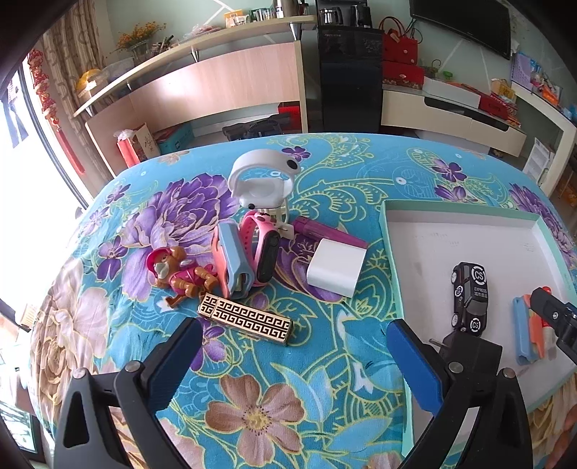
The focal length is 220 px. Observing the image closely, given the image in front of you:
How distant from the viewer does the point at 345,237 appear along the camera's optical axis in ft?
0.708

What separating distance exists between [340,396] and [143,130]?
1.532m

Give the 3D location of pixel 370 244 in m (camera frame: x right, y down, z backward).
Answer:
(0.079, -0.011, -0.217)

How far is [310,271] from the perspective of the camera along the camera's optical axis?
0.595 ft

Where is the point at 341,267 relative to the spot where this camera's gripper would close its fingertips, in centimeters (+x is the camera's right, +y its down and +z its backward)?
(4.0, -2.4, -4.7)

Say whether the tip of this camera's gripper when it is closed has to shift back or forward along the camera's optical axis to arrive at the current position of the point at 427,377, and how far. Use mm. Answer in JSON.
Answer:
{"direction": "back", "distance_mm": 68}

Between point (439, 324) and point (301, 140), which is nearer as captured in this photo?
point (439, 324)

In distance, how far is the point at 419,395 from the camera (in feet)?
0.211

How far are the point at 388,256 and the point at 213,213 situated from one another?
0.211 metres

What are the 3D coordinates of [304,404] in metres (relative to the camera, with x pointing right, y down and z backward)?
(0.009, 0.110, -0.136)

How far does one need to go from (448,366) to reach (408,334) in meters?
0.028

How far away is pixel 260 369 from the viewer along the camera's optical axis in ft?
0.509

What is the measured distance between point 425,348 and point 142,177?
19.62 inches

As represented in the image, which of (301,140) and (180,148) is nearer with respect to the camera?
(301,140)

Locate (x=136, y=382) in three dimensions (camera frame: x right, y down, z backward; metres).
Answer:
(-0.055, 0.045, -0.054)

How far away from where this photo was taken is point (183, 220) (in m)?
0.264

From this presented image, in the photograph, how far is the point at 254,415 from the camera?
13.4cm

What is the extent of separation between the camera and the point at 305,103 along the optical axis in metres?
0.766

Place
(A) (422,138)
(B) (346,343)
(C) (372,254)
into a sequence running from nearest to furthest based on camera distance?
(B) (346,343) < (C) (372,254) < (A) (422,138)

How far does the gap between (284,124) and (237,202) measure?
3.583 ft

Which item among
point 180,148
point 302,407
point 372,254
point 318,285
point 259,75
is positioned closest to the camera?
point 302,407

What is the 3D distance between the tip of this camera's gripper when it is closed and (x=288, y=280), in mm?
74

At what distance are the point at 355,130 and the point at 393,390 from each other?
1293 millimetres

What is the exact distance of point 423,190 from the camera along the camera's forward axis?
250 millimetres

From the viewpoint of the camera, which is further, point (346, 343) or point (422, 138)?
point (422, 138)

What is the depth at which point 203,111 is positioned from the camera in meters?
1.158

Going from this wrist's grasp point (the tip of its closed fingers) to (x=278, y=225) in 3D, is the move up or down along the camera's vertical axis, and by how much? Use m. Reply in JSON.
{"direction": "up", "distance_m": 0.062}
